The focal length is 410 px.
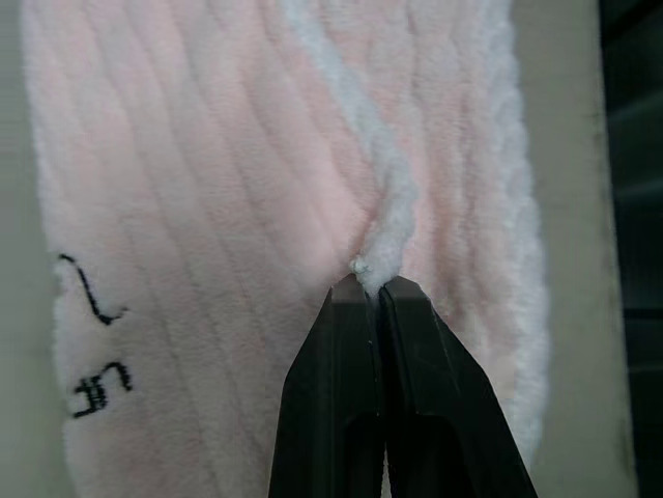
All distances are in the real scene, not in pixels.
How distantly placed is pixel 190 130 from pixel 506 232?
90 mm

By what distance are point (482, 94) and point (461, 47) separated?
0.014m

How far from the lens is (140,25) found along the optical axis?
0.125m

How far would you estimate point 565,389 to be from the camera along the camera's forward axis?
9.5cm

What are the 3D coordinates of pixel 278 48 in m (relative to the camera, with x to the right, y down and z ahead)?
(-0.015, -0.058, 0.115)

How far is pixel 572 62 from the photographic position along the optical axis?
0.349 ft

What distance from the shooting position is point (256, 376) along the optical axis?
102 millimetres

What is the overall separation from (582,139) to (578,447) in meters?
0.075

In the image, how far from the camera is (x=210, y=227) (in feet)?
0.365

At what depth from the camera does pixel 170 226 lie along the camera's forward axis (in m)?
0.113

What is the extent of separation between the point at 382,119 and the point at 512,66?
1.45 inches

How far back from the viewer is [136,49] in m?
0.124

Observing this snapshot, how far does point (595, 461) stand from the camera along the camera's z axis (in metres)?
0.094

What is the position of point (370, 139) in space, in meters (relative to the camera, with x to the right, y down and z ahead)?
(0.010, -0.029, 0.106)

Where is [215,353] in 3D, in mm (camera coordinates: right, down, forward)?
(-30, 26, 105)

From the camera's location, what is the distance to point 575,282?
98mm

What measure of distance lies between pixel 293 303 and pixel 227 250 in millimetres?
23
